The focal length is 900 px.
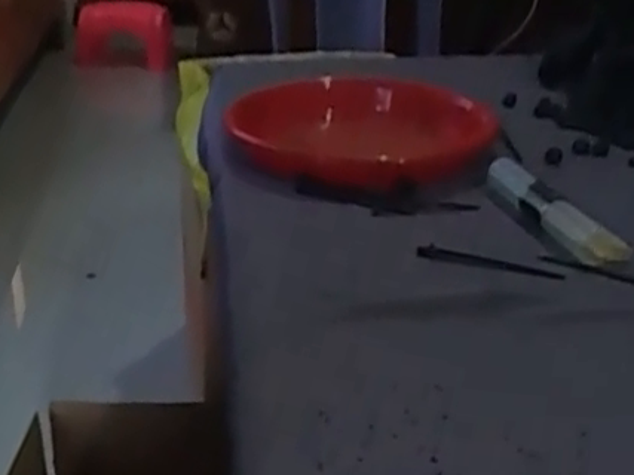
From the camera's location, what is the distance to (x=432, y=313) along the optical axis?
1.864 feet

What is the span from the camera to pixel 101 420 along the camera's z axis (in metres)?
0.877

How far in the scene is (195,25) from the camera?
2.439 metres

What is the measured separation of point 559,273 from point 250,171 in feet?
0.987

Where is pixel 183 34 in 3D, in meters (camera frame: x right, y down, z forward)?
(-0.382, -0.580, 2.560)

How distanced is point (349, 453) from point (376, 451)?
0.045 ft

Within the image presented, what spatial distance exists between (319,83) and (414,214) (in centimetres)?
25.6

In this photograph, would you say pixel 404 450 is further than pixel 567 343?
No

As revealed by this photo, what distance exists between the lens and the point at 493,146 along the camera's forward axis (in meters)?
0.853

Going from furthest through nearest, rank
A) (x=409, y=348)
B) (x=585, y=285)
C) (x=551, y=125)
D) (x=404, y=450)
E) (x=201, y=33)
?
(x=201, y=33) > (x=551, y=125) > (x=585, y=285) > (x=409, y=348) > (x=404, y=450)

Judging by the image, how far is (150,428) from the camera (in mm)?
863

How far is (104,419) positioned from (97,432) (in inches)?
0.70

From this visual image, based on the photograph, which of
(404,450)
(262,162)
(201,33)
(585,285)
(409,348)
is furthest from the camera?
(201,33)

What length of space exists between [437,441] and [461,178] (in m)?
0.397

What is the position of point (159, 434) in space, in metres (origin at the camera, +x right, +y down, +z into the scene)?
(-0.152, 0.190, 0.862)

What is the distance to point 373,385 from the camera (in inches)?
20.11

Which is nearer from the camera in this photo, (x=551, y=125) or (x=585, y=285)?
(x=585, y=285)

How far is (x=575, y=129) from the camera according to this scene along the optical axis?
3.066 ft

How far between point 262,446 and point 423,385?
0.112m

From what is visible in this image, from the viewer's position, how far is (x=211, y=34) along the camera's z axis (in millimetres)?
2306

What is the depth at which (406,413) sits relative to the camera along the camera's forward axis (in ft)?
1.599

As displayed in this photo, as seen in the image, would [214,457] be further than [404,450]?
Yes

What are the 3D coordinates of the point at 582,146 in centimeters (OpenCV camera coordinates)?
(27.7, -9.5, 93.9)
